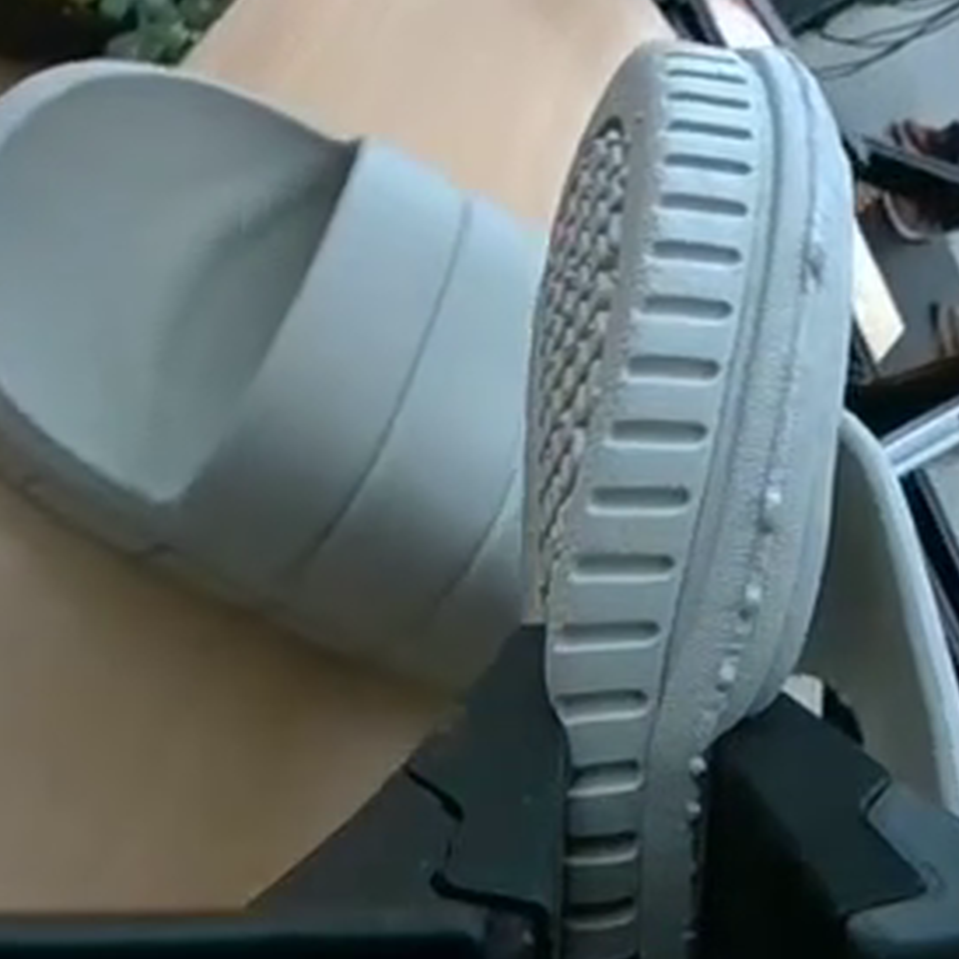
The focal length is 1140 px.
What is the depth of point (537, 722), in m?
0.08
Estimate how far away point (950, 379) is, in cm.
66.3
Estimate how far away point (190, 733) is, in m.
0.20
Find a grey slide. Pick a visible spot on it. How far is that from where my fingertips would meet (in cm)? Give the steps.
Where the fingertips would meet: pixel (635, 691), depth: about 11.0 cm
Grey slide: pixel (215, 302), depth: about 20.3 cm
Ahead = object depth - fingertip depth = 20.3 - 11.0 = 9.3 cm
Right of the fingertips: about -6.6 cm
Down from the fingertips: about -5.3 cm
Distance = sqrt(ahead^2 + right^2 + down^2) = sqrt(9.3^2 + (-6.6)^2 + (-5.3)^2) = 12.6 cm
